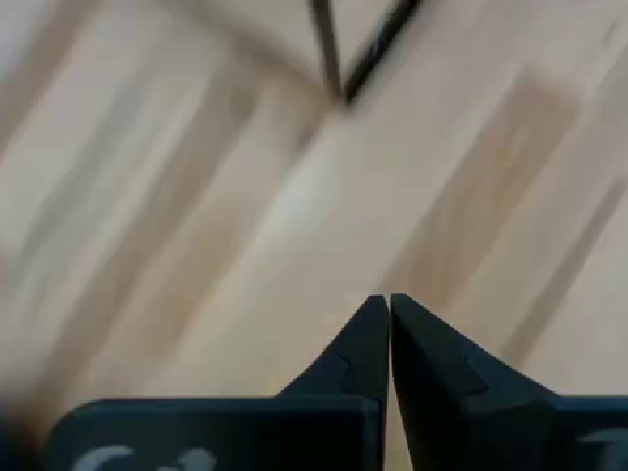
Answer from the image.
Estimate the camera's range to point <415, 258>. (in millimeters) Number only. 279
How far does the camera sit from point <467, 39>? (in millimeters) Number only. 283
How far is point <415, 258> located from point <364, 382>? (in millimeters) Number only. 225
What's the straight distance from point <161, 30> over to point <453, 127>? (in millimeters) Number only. 212
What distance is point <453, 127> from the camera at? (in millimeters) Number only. 281
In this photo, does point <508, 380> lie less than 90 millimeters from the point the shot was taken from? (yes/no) yes
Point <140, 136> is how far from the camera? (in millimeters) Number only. 301
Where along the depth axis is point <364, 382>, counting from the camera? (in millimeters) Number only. 62
